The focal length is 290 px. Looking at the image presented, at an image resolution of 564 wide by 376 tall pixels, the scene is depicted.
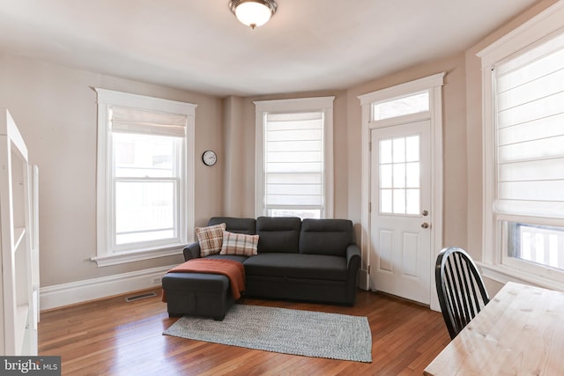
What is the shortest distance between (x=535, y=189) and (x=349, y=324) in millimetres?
1853

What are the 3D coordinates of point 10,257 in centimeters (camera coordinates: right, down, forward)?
(-73, 19, 78)

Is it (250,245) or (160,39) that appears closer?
(160,39)

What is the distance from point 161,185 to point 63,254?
1.31 meters

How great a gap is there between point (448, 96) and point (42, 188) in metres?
4.31

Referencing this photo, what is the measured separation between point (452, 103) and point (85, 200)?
4.10 metres

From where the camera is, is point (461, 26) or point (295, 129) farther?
point (295, 129)

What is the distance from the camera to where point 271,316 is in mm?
2873

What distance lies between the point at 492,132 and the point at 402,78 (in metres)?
1.22

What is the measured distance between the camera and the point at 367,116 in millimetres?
3629

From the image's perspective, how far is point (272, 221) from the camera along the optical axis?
3.95m

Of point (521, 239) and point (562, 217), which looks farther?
point (521, 239)

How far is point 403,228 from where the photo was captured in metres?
3.33

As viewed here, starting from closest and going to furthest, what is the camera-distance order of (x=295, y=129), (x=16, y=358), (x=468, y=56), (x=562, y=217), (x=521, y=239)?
(x=16, y=358) → (x=562, y=217) → (x=521, y=239) → (x=468, y=56) → (x=295, y=129)

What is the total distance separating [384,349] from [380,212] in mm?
1628

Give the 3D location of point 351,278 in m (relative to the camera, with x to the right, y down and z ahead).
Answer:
(0.74, 0.97, 3.08)

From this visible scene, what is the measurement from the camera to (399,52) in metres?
2.84

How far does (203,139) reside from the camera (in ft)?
13.8

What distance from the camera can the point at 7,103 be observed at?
2.87 metres

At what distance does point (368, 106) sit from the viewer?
3.62 m

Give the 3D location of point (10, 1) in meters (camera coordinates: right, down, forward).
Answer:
(-1.93, -1.32, 2.05)

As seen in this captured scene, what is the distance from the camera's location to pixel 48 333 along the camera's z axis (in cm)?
254

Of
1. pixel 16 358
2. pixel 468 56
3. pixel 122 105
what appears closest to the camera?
pixel 16 358
